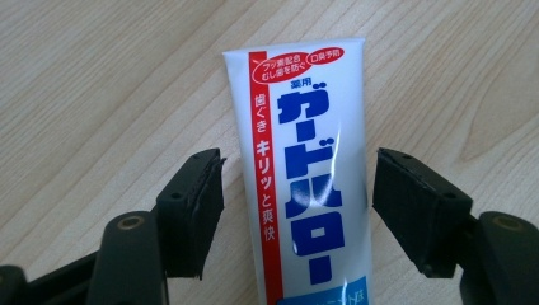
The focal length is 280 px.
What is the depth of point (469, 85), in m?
0.126
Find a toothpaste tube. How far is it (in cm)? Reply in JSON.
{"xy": [296, 80], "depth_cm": 11.0}
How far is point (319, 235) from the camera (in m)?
0.093
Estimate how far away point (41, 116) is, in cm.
13.2
